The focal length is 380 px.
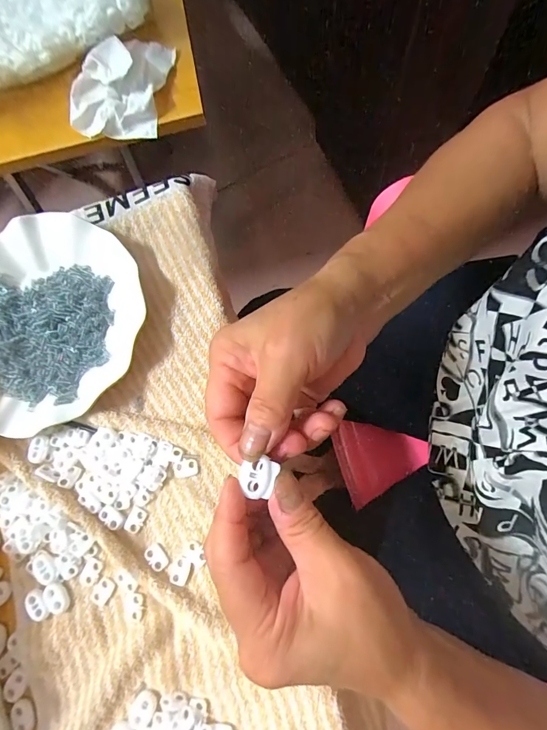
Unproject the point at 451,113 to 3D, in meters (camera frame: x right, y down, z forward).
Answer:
(0.235, -0.332, 0.499)

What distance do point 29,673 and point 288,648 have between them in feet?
0.786

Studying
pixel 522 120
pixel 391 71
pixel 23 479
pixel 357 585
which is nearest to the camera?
pixel 357 585

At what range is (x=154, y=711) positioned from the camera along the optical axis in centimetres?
26.1

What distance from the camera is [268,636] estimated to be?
158mm

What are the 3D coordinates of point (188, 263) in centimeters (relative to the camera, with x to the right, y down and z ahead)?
(-7.7, -9.1, 33.8)

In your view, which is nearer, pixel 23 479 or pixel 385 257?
pixel 385 257

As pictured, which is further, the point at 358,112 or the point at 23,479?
the point at 358,112

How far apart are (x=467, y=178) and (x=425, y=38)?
243 millimetres

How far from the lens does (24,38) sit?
0.371 metres

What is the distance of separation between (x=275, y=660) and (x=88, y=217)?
0.375 m

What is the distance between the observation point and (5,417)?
301mm

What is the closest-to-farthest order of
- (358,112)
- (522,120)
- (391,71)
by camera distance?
1. (522,120)
2. (391,71)
3. (358,112)

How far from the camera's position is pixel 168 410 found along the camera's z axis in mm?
309

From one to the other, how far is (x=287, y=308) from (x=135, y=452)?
0.186 meters

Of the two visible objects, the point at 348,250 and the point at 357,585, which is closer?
the point at 357,585

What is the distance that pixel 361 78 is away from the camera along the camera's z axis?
1.646 ft

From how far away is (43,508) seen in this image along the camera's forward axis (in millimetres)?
294

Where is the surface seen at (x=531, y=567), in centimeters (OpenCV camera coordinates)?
(19.2, 15.0, 28.1)

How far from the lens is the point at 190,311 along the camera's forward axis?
32.6 centimetres

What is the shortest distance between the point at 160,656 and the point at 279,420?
0.706 feet

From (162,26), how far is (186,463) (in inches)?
18.26

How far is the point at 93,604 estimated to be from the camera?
0.925 ft
